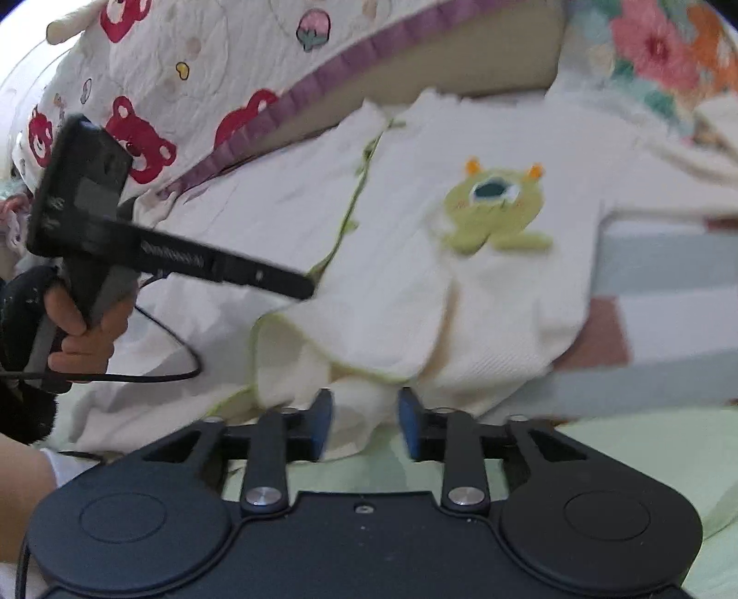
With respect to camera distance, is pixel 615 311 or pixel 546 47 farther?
pixel 546 47

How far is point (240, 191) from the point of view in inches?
20.13

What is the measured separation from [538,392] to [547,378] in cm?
1.1

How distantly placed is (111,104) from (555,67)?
0.93 metres

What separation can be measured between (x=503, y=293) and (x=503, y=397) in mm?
72

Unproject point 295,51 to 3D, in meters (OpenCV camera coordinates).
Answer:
(-0.115, -0.458, 0.455)

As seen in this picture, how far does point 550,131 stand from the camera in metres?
0.32

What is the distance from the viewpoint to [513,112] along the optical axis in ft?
1.23

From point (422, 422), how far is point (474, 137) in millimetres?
379

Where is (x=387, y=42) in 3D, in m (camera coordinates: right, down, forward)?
(0.040, -0.443, 0.424)

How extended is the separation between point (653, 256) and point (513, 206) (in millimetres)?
129

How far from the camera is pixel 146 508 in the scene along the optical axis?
44 millimetres

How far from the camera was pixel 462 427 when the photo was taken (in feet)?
0.28

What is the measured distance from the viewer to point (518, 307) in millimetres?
195

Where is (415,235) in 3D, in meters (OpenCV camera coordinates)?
(0.045, -0.067, 0.280)

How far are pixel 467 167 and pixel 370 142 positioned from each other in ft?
0.57

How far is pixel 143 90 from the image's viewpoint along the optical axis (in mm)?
512

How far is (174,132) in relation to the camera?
59.9cm

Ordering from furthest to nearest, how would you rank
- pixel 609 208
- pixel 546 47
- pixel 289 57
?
pixel 289 57 > pixel 546 47 > pixel 609 208

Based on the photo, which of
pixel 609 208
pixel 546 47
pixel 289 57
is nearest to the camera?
pixel 609 208

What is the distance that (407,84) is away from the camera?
487 mm

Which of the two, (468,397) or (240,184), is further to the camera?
(240,184)

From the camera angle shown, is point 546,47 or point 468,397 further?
point 546,47
